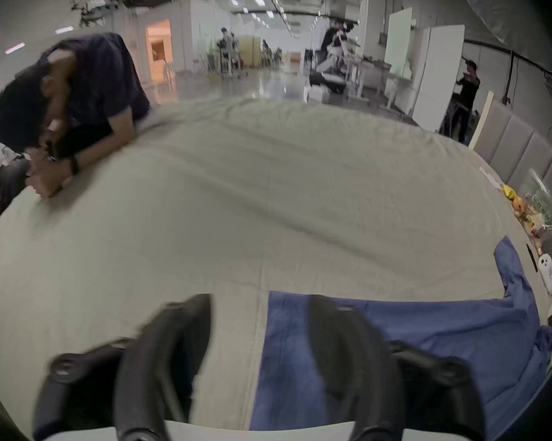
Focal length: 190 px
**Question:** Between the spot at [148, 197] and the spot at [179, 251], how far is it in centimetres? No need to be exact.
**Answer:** Around 12 centimeters

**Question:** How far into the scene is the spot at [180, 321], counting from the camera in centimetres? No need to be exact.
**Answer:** Around 7 centimeters

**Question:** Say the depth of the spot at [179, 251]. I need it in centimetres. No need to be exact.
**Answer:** Around 19 centimeters

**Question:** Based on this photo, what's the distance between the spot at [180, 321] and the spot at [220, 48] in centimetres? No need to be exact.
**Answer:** Around 621 centimeters

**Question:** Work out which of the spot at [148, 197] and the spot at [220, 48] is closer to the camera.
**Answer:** The spot at [148, 197]

